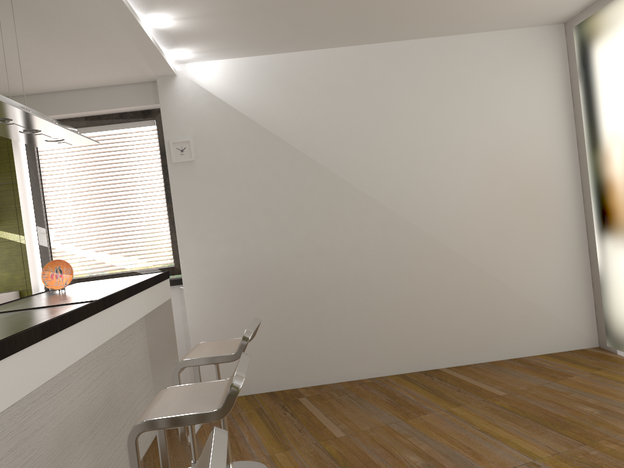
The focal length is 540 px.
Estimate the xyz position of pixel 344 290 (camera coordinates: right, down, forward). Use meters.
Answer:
(0.27, 0.47, 4.49)

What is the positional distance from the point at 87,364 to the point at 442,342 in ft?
9.47

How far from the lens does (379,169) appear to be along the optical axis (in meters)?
4.48

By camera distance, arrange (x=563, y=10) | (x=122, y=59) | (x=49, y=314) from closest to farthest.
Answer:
(x=49, y=314) → (x=122, y=59) → (x=563, y=10)

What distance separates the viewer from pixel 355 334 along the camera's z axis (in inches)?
177

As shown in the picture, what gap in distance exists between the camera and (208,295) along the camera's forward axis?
14.5 ft

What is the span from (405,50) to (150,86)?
84.1 inches

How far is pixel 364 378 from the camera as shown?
4.51 m

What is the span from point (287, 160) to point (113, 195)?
61.2 inches

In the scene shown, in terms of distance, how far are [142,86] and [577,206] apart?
3.78 metres

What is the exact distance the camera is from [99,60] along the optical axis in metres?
3.80

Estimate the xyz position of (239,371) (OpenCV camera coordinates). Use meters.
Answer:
(-0.27, 0.51, 2.00)

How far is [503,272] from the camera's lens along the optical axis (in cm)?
456

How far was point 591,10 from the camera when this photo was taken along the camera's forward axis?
4.15 m

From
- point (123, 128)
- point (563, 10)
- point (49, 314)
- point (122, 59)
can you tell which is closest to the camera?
point (49, 314)

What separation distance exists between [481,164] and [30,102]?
376 cm

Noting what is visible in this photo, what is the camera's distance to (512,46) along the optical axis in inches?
178

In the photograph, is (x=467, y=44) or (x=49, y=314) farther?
(x=467, y=44)

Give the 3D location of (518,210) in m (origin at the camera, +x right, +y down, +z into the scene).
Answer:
(1.74, -0.20, 4.55)

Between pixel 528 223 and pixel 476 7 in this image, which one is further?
pixel 528 223

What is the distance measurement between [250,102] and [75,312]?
2.70 m

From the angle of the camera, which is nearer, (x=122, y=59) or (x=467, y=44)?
(x=122, y=59)

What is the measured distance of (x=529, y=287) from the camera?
4571mm
